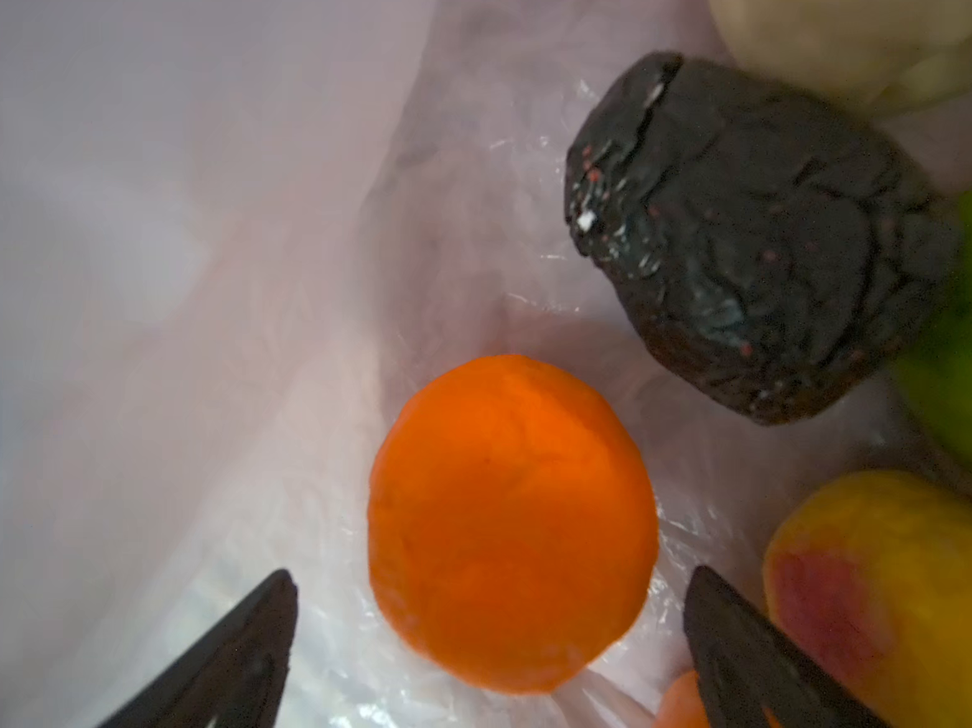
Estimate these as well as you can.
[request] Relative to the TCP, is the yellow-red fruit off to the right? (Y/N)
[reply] Y
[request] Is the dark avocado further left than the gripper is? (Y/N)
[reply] N
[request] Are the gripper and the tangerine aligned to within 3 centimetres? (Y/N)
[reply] Y
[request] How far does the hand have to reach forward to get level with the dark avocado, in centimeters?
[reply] Something like 0.8 centimetres.
